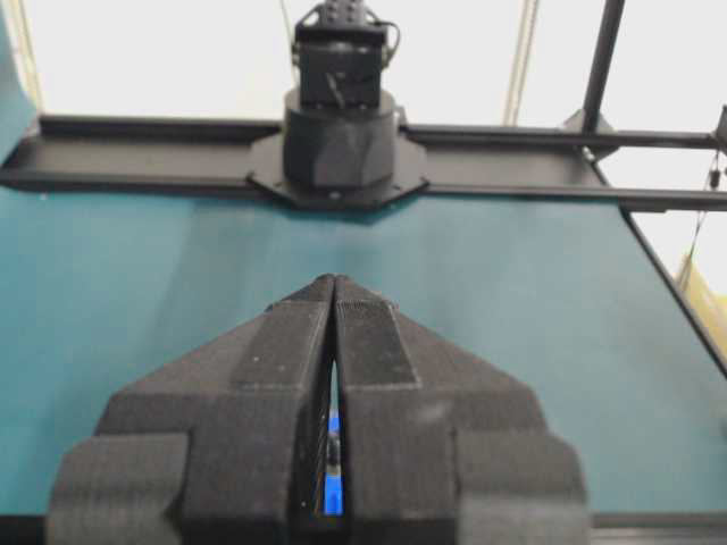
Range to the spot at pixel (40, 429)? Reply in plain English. 50.5 cm, roughly.
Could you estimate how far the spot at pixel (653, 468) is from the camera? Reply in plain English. Around 48.3 cm.
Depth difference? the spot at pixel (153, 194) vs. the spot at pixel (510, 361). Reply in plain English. Approximately 23.9 cm.
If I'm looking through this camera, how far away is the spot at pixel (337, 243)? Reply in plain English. Estimated at 73.0 cm.
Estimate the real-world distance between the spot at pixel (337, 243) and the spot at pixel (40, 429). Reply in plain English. Estimated: 33.4 cm.
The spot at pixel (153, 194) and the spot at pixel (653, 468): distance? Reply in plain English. approx 58.1 cm
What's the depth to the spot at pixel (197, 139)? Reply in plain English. That's 95.4 cm.
